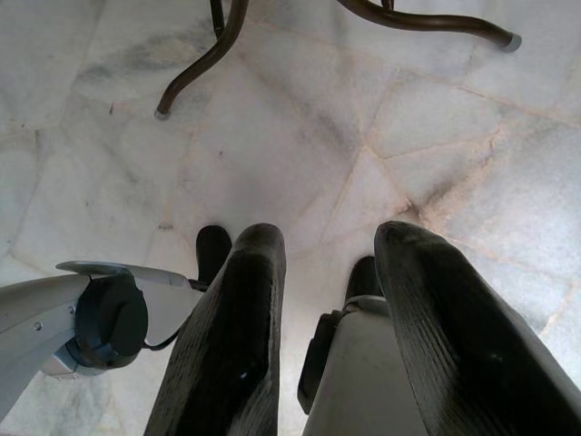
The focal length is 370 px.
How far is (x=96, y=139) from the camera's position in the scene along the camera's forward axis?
0.783m

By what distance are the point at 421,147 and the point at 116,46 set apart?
666 mm

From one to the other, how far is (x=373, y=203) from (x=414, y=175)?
83 millimetres

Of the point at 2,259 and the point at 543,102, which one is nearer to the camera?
the point at 543,102

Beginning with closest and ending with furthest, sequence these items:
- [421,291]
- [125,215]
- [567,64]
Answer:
1. [421,291]
2. [567,64]
3. [125,215]

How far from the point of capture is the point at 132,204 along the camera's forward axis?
753mm

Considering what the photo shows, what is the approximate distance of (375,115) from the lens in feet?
2.123

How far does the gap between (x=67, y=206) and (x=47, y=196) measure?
5.9 centimetres

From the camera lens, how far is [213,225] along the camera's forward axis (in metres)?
0.709

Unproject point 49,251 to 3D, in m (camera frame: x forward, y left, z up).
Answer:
(0.797, 0.526, -0.082)

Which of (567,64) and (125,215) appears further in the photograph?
(125,215)

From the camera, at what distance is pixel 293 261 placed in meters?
0.669

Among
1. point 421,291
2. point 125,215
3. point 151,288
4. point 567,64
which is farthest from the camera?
point 125,215

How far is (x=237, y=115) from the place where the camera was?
0.711 metres

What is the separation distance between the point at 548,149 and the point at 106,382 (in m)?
0.917

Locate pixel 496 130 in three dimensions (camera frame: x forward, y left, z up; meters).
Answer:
(0.603, -0.338, 0.137)

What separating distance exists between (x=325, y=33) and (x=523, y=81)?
0.346m

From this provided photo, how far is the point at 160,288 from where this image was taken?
419 millimetres

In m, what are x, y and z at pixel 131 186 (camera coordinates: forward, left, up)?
(0.757, 0.330, 0.055)

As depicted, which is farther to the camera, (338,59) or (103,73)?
(103,73)

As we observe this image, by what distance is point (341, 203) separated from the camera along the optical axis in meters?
0.654

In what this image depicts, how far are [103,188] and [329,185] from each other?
48.0 cm

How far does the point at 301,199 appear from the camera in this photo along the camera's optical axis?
2.204 ft
